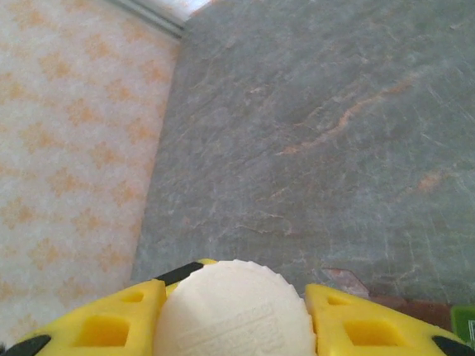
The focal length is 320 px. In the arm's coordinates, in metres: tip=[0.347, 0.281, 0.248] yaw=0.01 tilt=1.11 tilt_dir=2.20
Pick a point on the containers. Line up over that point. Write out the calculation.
Containers: pixel (474, 330)
Where the gripper would land: (240, 300)
Error right in the picture ≈ 0.000 m
Error up in the picture ≈ -0.018 m
Picture right, in the arm's axes = (cos(yaw), sin(yaw)) = (cos(0.01), sin(0.01)) = (1.000, 0.010)
Picture up, in the arm's axes = (-sin(yaw), cos(yaw)) = (-0.010, 1.000)
Move = error right × picture right + error up × picture up = 0.000 × (1.000, 0.010) + (-0.018) × (-0.010, 1.000) = (0.000, -0.018) m
Target = tip + move = (0.347, 0.281) + (0.000, -0.018) = (0.347, 0.263) m
Distance to move = √(0.000² + (-0.018)²) = 0.018 m
Already lined up (within 0.02 m)? 0.018 < 0.02, so yes
